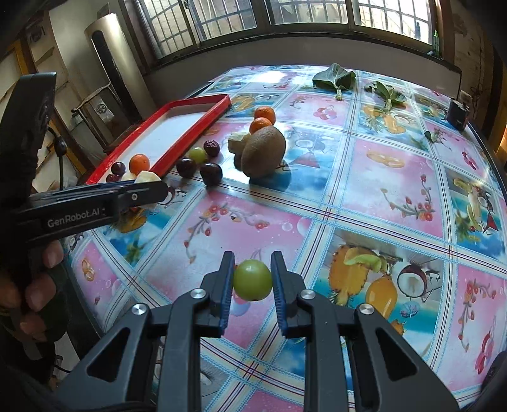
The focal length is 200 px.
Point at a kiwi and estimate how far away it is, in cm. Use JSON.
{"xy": [263, 153], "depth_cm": 18.8}
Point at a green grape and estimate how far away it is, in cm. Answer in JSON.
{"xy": [198, 155], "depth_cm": 24.6}
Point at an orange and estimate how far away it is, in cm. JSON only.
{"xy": [266, 112], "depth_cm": 24.7}
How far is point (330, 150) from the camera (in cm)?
21.9
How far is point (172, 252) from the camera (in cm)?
17.8
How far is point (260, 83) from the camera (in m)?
0.434
